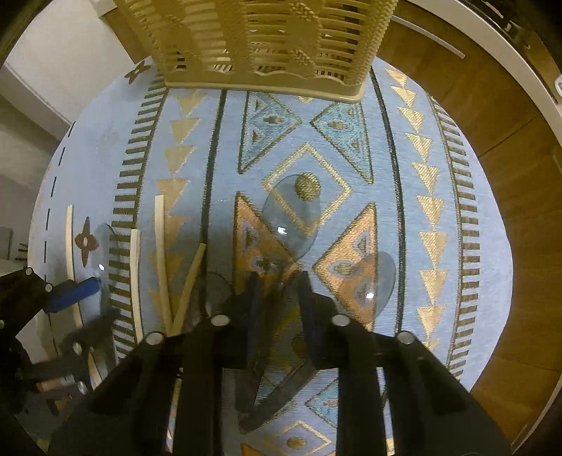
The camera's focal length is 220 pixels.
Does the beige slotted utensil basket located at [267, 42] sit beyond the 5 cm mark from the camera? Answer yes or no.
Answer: Yes.
